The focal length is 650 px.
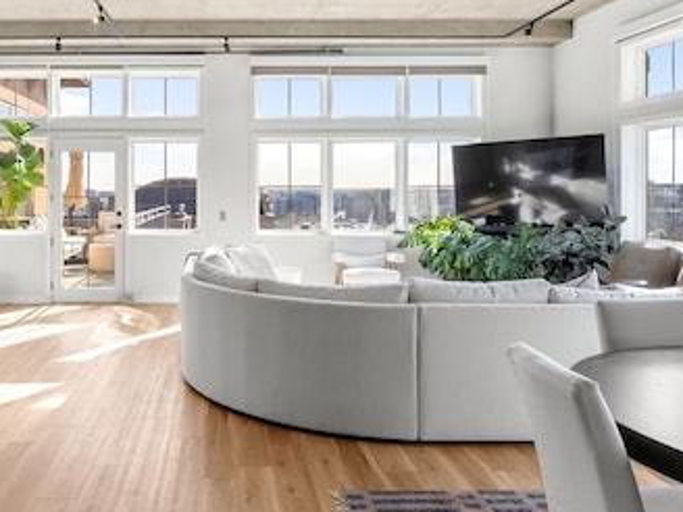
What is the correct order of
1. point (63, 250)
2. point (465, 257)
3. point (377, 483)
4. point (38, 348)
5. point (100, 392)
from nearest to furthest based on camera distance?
point (377, 483), point (100, 392), point (38, 348), point (465, 257), point (63, 250)

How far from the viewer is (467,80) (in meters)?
8.49

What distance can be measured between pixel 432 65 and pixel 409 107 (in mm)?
587

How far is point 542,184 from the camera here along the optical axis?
7.66 meters

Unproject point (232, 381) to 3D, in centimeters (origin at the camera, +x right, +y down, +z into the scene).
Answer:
(-68, 76, 398)

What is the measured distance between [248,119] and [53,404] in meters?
4.76

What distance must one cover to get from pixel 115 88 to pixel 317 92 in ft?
8.38

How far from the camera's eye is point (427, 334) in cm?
364

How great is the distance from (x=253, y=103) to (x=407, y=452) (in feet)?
17.6

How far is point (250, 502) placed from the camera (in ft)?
9.60

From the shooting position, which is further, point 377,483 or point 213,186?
point 213,186

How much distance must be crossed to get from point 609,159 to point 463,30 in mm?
2133

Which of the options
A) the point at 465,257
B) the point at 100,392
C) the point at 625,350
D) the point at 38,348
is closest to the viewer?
the point at 625,350

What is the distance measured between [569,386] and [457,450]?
215 centimetres

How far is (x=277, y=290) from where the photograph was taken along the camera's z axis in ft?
12.8

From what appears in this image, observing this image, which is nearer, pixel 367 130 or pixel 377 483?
pixel 377 483

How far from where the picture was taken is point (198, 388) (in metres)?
4.30

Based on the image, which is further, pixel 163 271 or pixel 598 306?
pixel 163 271

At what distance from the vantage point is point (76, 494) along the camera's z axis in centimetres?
290

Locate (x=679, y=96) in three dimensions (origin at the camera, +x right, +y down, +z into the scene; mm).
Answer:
(3015, -1486, 6394)

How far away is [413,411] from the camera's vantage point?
3.68 meters

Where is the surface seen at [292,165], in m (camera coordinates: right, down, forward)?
(-0.65, -1.16, 8.16)

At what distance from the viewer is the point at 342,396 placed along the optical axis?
3683mm
